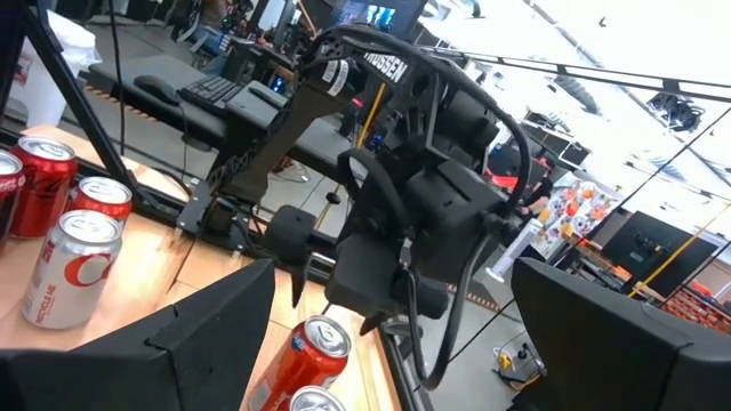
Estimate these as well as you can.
Q1. The red-and-silver can at (x=82, y=246): how long? Tell me briefly.
A1. I'd say 13.2 centimetres.

Q2. Work out which of the red can at (x=99, y=194) and the red-and-silver can at (x=82, y=246) is closer to the camera. Tell me briefly.
A2. The closer one is the red-and-silver can.

